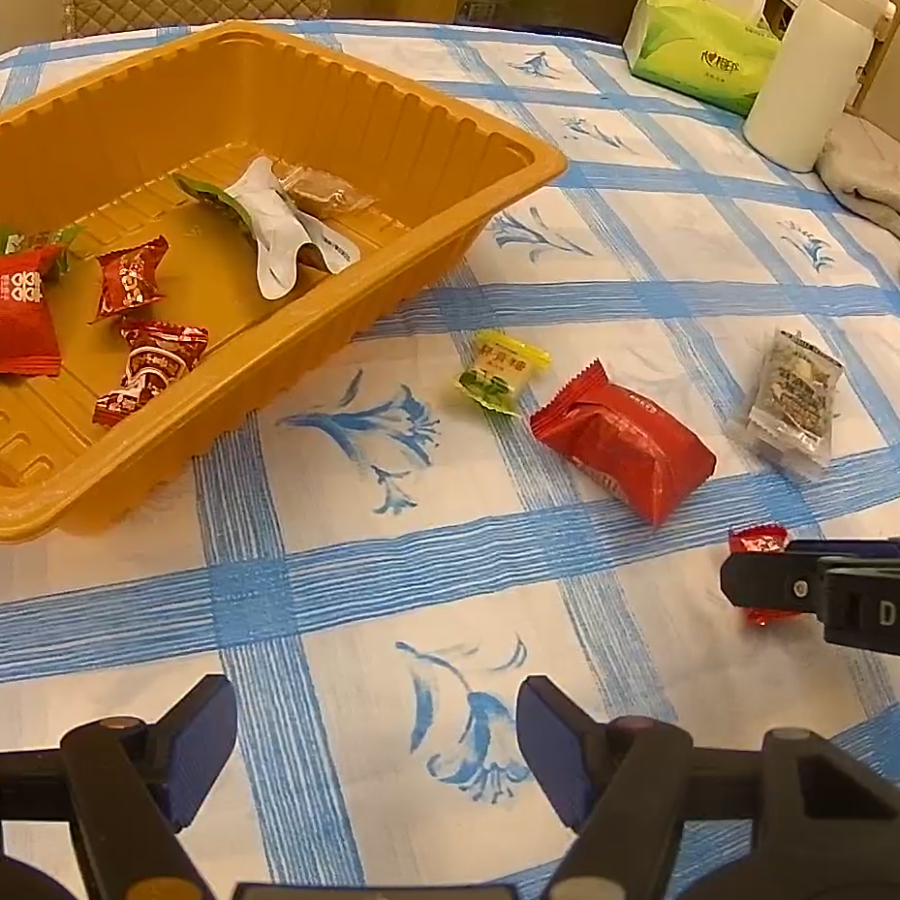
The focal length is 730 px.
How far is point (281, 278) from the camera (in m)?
0.277
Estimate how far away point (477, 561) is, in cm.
24.4
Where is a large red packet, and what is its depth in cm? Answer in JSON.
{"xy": [623, 439], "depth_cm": 24.6}
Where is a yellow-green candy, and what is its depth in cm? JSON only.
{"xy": [497, 373], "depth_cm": 27.5}
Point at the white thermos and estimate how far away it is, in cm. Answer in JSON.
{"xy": [817, 64], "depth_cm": 39.0}
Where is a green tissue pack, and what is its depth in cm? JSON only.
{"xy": [701, 46], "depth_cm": 46.8}
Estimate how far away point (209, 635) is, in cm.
21.9
